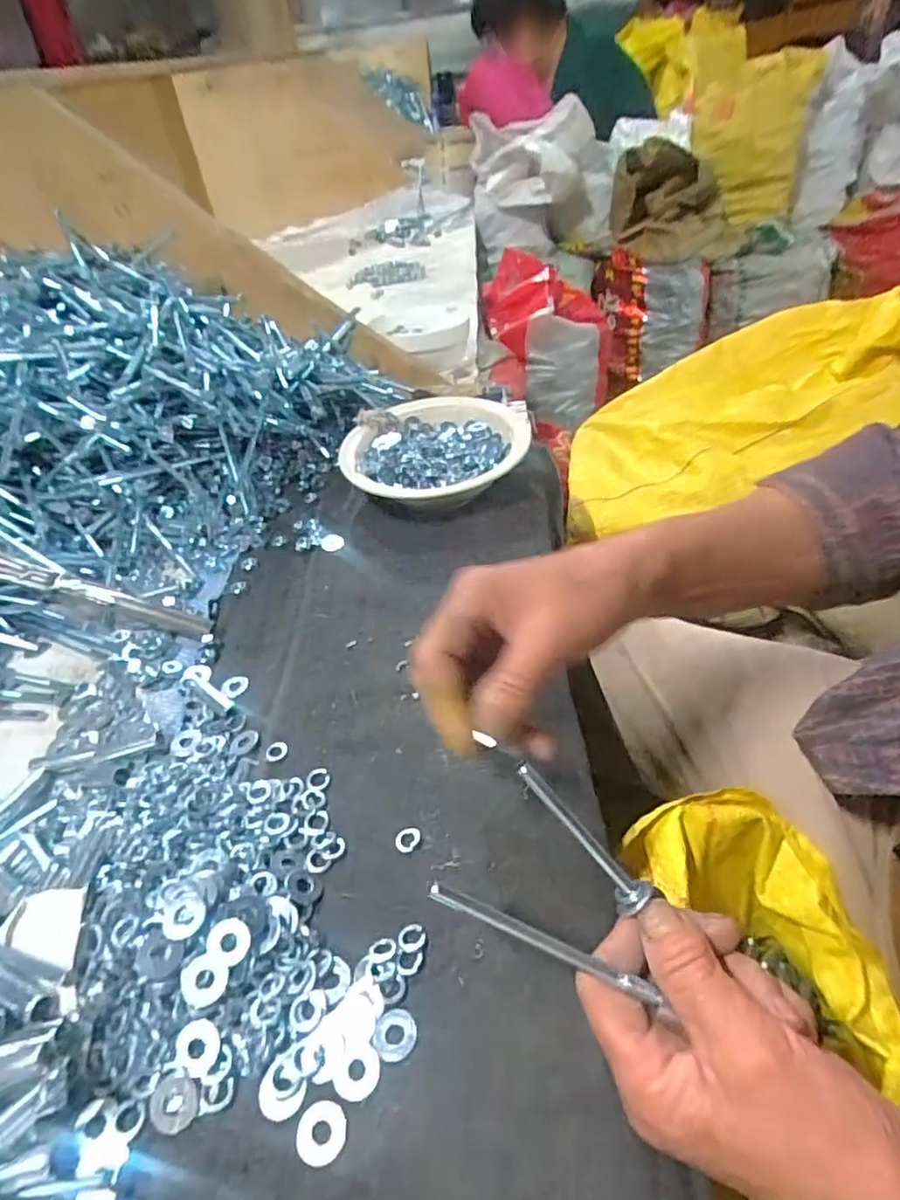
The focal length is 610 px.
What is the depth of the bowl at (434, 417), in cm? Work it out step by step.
Opposite edges: (338, 463), (532, 440)
Real size ≈ 18.6 cm
Size in the image = √((532 − 338)² + (463 − 440)²) = 195 px
Distance = focal length × real size / size in the image = 610 × 18.6 / 195 = 58.2 cm
